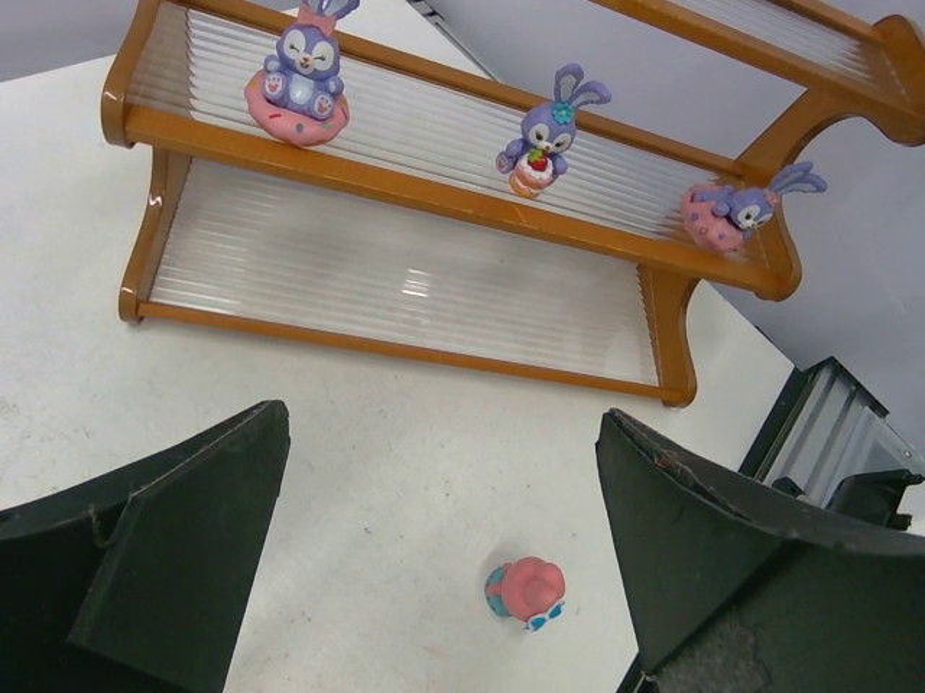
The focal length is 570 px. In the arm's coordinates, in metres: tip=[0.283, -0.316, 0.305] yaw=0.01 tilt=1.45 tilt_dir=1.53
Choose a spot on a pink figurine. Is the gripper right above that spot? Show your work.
Pink figurine: pixel (525, 591)
Spot straight below the gripper: (304, 588)
Offset right in the image ≈ 0.139 m
Offset up in the image ≈ 0.001 m
Image right, in the arm's axes = (cos(yaw), sin(yaw)) = (cos(0.01), sin(0.01)) = (1.000, 0.010)
Image up, in the arm's axes = (-sin(yaw), cos(yaw)) = (-0.010, 1.000)
Move = offset right * image right + offset up * image up = 0.139 * (1.000, 0.010) + 0.001 * (-0.010, 1.000) = (0.139, 0.002) m
Target = tip + move = (0.283, -0.316) + (0.139, 0.002) = (0.422, -0.314) m
Length of the move = sqrt(0.139^2 + 0.002^2) = 0.139 m
Lined up (within 0.02 m)? 0.139 >= 0.02, so no
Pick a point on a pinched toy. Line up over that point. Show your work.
Pinched toy: pixel (535, 162)
Spot straight below the gripper: (304, 588)
Offset right in the image ≈ 0.090 m
Offset up in the image ≈ 0.247 m
Image right, in the arm's axes = (cos(yaw), sin(yaw)) = (cos(0.01), sin(0.01)) = (1.000, 0.010)
Image up, in the arm's axes = (-sin(yaw), cos(yaw)) = (-0.010, 1.000)
Move = offset right * image right + offset up * image up = 0.090 * (1.000, 0.010) + 0.247 * (-0.010, 1.000) = (0.088, 0.248) m
Target = tip + move = (0.283, -0.316) + (0.088, 0.248) = (0.371, -0.068) m
Length of the move = sqrt(0.088^2 + 0.248^2) = 0.263 m
Lined up already (within 0.02 m)? 0.263 >= 0.02, so no
